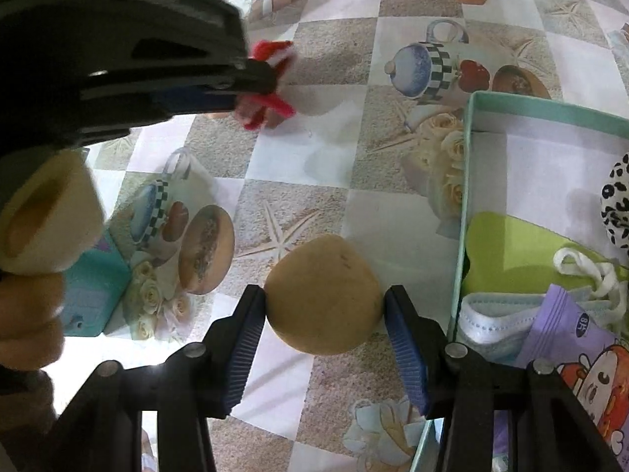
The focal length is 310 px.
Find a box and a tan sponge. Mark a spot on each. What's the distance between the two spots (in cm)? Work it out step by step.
Box: at (531, 171), depth ≈ 12.2 cm
Tan sponge: at (324, 301), depth ≈ 11.3 cm
Offset in the image plane ≈ 11.5 cm
Depth offset = 12.2 - 11.3 = 0.9 cm
Distance = √(offset in the image plane² + depth offset²) = √(11.5² + 0.9²) = 11.5 cm
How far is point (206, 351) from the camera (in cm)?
7.5
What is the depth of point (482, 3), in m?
0.161
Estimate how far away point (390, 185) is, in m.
0.146
